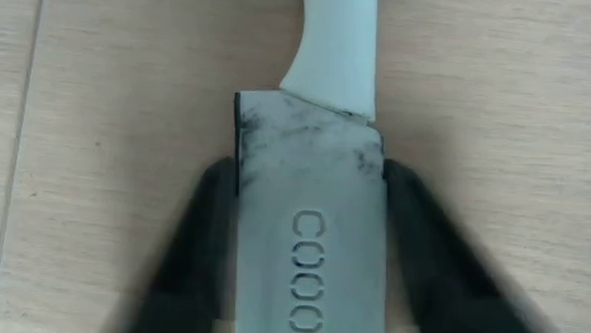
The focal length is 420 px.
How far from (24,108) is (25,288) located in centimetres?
6.4

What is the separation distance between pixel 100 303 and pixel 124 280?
11 millimetres

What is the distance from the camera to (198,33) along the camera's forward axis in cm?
15.7

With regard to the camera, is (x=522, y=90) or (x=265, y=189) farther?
(x=522, y=90)

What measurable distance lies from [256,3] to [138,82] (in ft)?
0.178

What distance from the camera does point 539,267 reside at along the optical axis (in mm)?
152

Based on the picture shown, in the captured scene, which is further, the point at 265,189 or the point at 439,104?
the point at 439,104

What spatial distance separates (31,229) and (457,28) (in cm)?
17.5

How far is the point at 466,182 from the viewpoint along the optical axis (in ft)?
0.509

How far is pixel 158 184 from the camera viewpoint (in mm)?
145

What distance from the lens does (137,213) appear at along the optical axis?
143 mm

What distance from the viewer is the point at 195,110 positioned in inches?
5.96

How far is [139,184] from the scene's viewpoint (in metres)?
0.145

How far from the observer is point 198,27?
0.517 feet

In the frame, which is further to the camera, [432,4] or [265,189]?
[432,4]

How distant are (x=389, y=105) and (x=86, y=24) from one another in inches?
4.66

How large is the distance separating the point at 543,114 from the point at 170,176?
14.3 cm

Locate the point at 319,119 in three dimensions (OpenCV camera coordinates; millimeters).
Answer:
(7, -15, 130)

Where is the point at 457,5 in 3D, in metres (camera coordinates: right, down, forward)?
(0.064, -0.063, 0.167)

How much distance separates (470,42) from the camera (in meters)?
0.165

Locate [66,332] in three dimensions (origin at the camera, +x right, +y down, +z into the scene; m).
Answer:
(-0.078, 0.056, 0.134)
